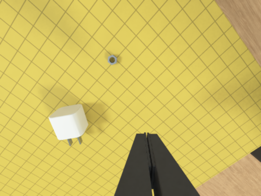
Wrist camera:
| viewer distance to the plug at [69, 123] | 5.7 inches |
| the nut at [109, 60] depth from viewpoint | 5.8 inches |
| pixel [182, 150] distance from viewpoint | 7.8 inches |
| the nut at [109, 60] ↔ the plug at [69, 123] distance | 3.2 inches |
| estimated depth of pixel [3, 103] | 6.6 inches |
| dist pixel [159, 86] to pixel [109, 48] | 2.9 inches |
| depth of pixel [249, 0] | 27.2 inches |
| pixel [249, 0]–pixel [257, 130] distance | 34.1 inches |
